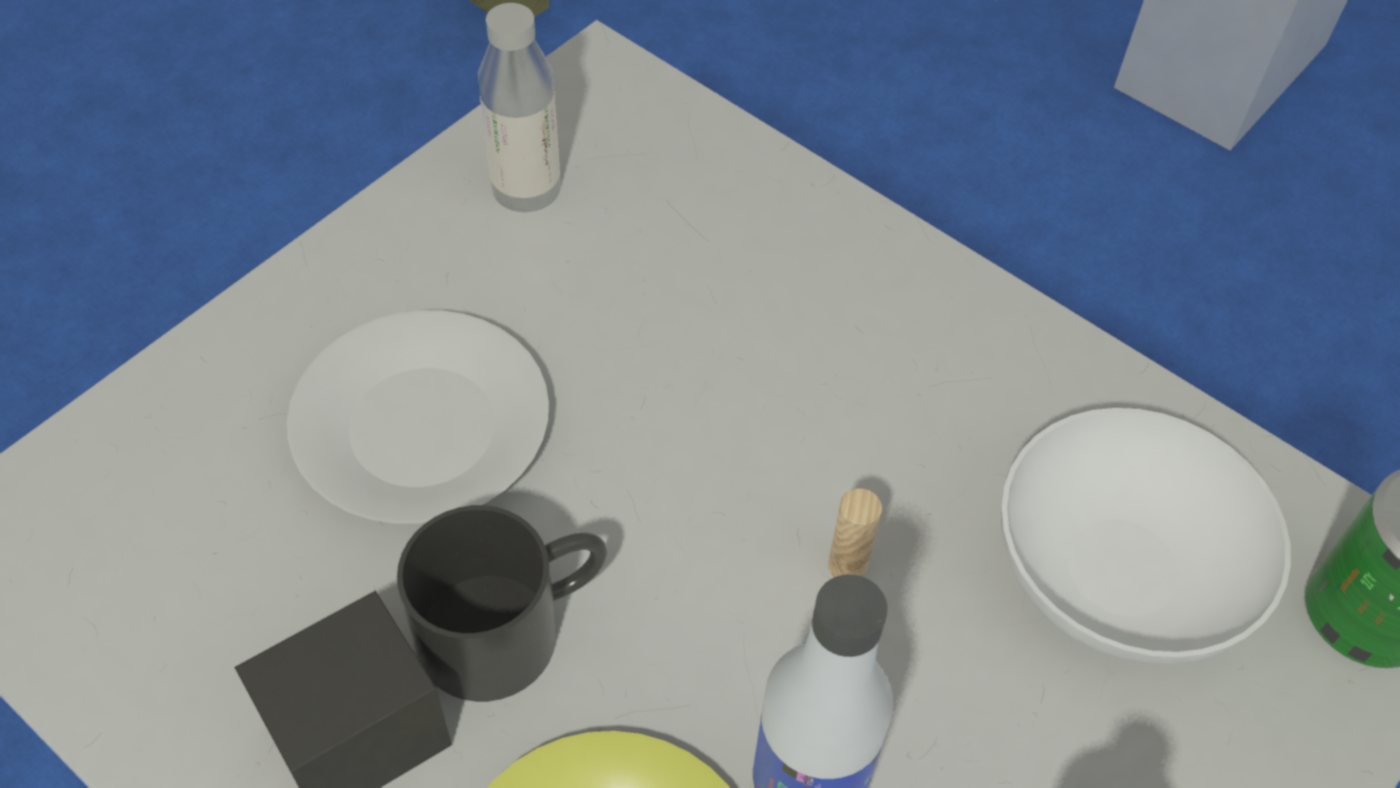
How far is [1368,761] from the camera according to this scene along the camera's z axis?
82.3 centimetres

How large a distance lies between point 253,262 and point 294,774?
55.27 inches

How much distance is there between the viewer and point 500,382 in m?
0.944

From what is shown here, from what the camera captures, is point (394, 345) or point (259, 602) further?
point (394, 345)

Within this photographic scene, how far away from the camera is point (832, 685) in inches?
25.18

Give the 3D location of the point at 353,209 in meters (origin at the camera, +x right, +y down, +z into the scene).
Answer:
(-0.244, -0.130, 1.038)

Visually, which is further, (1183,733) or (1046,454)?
(1046,454)

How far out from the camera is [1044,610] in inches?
32.39

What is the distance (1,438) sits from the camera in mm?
1842

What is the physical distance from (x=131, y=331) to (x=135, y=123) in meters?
0.391

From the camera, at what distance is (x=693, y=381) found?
961 millimetres

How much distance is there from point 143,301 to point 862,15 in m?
1.172

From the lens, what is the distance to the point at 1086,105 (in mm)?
2244

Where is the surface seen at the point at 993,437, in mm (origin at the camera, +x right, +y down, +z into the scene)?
(187, 28, 942)

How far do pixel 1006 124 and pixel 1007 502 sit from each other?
1468 mm

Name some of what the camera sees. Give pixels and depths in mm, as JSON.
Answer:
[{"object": "mug", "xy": [483, 593], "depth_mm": 863}, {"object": "bottle", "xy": [519, 112], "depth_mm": 963}]

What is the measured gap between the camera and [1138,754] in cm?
82.1

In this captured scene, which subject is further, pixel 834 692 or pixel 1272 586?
pixel 1272 586
